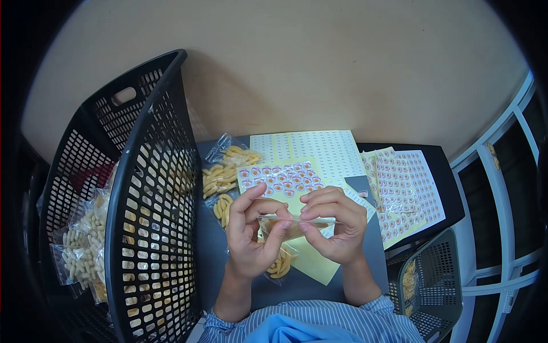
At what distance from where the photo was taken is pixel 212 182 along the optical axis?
0.41m

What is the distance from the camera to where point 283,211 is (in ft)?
0.59

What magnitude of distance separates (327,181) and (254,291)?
328 mm

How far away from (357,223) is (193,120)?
0.46 metres

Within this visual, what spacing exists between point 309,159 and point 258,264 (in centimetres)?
35.3

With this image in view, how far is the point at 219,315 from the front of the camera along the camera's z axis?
0.755ft

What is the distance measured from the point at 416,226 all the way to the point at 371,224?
0.25 metres

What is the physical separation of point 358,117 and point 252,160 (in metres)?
0.36

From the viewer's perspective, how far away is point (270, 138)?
50.8 centimetres

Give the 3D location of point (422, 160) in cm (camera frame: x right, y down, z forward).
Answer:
(61.7, -9.0, 59.8)

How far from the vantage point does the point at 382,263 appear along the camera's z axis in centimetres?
36.7

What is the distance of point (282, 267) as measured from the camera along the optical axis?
348 millimetres

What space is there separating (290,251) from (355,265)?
0.18m

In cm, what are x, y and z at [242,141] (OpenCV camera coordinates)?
(-12.0, -11.4, 49.2)

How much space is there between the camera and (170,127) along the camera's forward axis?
0.23 meters

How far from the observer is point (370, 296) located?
9.94 inches

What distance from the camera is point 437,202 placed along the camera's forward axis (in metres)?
0.52

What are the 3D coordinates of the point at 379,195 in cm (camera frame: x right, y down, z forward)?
(31.2, 4.9, 51.4)
